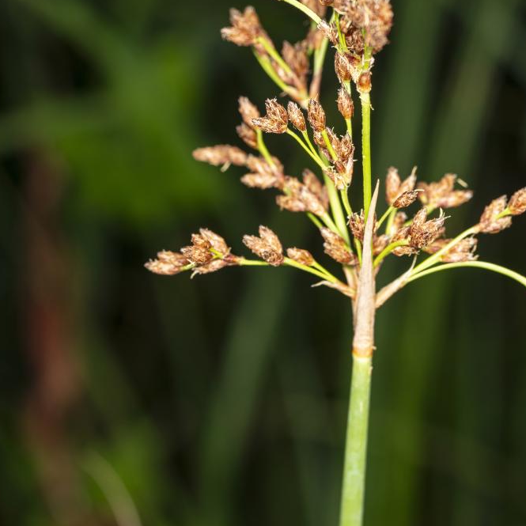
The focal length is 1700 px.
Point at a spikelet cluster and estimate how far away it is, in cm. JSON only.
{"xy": [335, 156], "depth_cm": 26.5}
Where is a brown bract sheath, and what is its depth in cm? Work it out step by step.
Pixel: (365, 293)
Edges: (361, 357), (377, 182)
Span in pixels = √((377 − 361)² + (357 − 182)²) = 176 px
Physical span ≈ 2.7 cm
Distance from the camera = focal length × physical span ÷ span in pixels = 1700 × 2.7 ÷ 176 = 26.1 cm
